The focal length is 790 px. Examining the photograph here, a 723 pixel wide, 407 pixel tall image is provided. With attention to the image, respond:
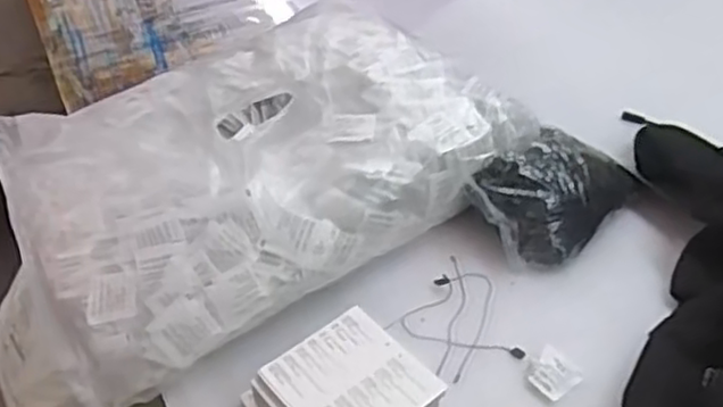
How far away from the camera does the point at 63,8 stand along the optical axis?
3.682 feet

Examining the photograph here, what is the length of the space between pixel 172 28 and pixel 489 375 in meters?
0.674

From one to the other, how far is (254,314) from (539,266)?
249 mm

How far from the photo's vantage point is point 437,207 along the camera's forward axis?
69.2 cm

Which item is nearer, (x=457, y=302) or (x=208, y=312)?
(x=208, y=312)

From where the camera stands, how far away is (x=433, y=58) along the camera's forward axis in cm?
78.9

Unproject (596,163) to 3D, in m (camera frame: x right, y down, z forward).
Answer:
(0.214, -0.037, 0.725)

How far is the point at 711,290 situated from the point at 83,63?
762 mm

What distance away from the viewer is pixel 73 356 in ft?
2.011

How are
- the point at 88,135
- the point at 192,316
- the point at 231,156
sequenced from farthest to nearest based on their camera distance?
the point at 88,135, the point at 231,156, the point at 192,316

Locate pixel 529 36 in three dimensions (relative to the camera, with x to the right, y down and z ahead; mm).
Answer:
(214, -212, 1015)

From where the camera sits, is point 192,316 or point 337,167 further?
point 337,167

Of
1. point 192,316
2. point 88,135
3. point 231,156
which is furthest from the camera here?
point 88,135

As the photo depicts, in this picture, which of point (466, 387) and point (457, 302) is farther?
point (457, 302)

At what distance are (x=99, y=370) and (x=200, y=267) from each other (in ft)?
0.344

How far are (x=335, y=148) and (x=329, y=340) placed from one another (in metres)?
0.186

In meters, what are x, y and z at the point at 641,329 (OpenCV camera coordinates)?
(0.221, 0.099, 0.626)

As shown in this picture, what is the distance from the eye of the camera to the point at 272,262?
619mm

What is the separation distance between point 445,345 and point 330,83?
297mm

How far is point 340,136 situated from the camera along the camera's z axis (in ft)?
2.311

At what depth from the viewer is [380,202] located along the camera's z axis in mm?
661

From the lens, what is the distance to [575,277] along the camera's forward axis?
0.672 m

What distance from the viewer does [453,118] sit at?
710 mm
